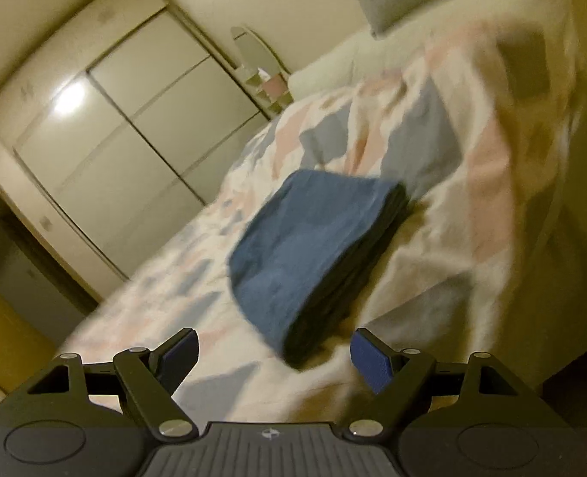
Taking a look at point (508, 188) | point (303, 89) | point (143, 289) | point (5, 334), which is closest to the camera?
point (508, 188)

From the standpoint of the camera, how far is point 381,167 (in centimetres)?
43.7

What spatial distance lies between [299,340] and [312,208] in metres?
0.198

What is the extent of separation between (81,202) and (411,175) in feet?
8.219

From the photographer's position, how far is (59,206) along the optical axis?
6.750ft

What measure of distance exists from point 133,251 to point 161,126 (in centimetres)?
100.4

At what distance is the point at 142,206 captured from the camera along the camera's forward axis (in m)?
2.280

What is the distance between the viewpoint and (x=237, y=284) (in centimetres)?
50.0

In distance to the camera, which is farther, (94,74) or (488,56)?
(94,74)

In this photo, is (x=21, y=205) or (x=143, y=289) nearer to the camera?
(x=143, y=289)

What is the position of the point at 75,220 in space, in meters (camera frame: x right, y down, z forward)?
(-1.712, -0.176, 2.117)

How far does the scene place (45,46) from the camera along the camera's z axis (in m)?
1.710

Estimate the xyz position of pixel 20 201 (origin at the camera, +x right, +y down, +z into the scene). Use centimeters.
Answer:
(-221.5, -35.9, 190.8)

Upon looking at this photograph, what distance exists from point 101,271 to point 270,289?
2382 millimetres

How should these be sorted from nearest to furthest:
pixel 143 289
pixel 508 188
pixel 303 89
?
pixel 508 188
pixel 143 289
pixel 303 89

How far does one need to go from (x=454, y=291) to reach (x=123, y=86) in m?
2.624

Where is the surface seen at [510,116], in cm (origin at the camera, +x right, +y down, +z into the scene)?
(26.2, -15.2, 30.2)

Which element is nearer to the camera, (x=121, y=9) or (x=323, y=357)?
(x=323, y=357)

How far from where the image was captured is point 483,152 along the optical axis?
0.311 meters

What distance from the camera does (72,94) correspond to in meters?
1.918

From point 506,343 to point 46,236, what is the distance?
2.848 meters

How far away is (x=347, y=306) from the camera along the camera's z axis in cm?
33.5

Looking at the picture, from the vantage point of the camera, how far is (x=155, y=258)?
1.557m
